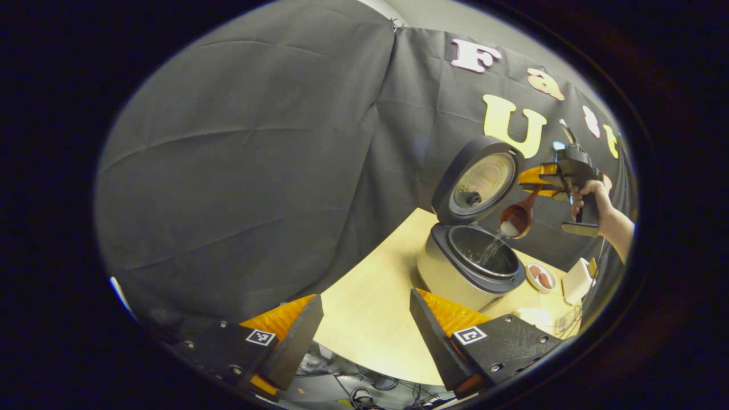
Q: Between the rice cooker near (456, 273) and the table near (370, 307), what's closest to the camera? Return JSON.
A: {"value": "rice cooker"}
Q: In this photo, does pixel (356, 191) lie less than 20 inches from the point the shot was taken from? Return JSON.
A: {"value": false}
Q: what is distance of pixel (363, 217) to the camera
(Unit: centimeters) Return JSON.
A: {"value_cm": 111.4}
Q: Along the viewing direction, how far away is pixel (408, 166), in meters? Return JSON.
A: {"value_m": 0.895}
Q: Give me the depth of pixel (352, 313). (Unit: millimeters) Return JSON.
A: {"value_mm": 348}
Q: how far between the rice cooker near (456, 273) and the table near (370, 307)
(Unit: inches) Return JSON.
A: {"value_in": 8.4}
